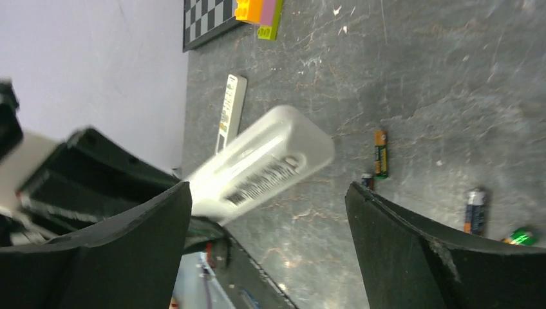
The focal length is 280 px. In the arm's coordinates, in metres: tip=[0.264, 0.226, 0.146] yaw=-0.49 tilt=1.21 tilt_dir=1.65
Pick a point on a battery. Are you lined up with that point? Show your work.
Battery: at (382, 172)
Spot straight below the gripper: (406, 177)
Offset right in the picture ≈ -0.019 m
Offset up in the picture ≈ 0.004 m
Picture right, in the arm's axes = (cos(yaw), sin(yaw)) = (cos(-0.49), sin(-0.49)) = (0.882, -0.471)
Picture up, in the arm's axes = (-sin(yaw), cos(yaw)) = (0.471, 0.882)
Move = offset right × picture right + offset up × picture up = -0.019 × (0.882, -0.471) + 0.004 × (0.471, 0.882) = (-0.015, 0.012) m
Target = tip + move = (0.264, 0.226) + (-0.015, 0.012) = (0.249, 0.238) m
Length of the move = √((-0.015)² + 0.012²) = 0.019 m
Lined up (within 0.02 m)? 0.019 < 0.02, so yes
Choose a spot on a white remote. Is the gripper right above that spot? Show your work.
White remote: at (235, 87)
Spot straight below the gripper: (406, 177)
Offset right in the picture ≈ -0.267 m
Offset up in the picture ≈ 0.129 m
Picture right, in the arm's axes = (cos(yaw), sin(yaw)) = (cos(-0.49), sin(-0.49)) = (0.882, -0.471)
Picture up, in the arm's axes = (-sin(yaw), cos(yaw)) = (0.471, 0.882)
Move = offset right × picture right + offset up × picture up = -0.267 × (0.882, -0.471) + 0.129 × (0.471, 0.882) = (-0.175, 0.240) m
Target = tip + move = (0.264, 0.226) + (-0.175, 0.240) = (0.089, 0.466) m
Length of the move = √((-0.175)² + 0.240²) = 0.297 m
Lined up (within 0.02 m)? 0.297 ≥ 0.02, so no
